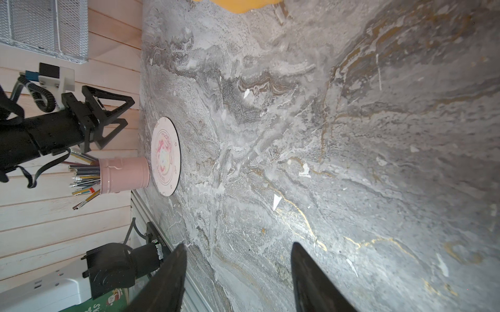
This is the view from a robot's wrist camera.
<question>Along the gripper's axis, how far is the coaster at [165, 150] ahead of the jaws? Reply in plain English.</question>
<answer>Along where the gripper points, the separation between its tips and the coaster at [165, 150] is 321 mm.</answer>
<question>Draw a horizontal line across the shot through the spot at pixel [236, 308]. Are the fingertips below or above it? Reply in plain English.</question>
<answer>In the shot, the fingertips are above the spot at pixel [236, 308].</answer>
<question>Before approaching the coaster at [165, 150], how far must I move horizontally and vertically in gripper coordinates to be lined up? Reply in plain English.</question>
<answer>To center the coaster at [165, 150] on the tool axis, the gripper moves 188 mm to the left and 95 mm down.</answer>
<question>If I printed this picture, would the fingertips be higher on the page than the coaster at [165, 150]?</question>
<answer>No.</answer>
